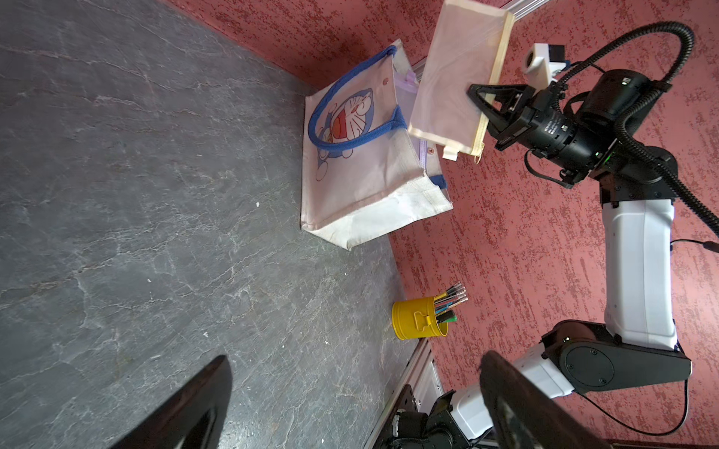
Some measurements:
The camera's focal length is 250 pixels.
Seen from the gripper's frame, the fingertips reach the blue handle at [395, 122] by moving 5.7 centimetres to the right, 4.4 centimetres up and 33.0 centimetres forward.
To center on the canvas bag at [370, 191], the arm must translate right.
To be level with the canvas bag at [370, 191], the gripper must still advance 32.2 centimetres.
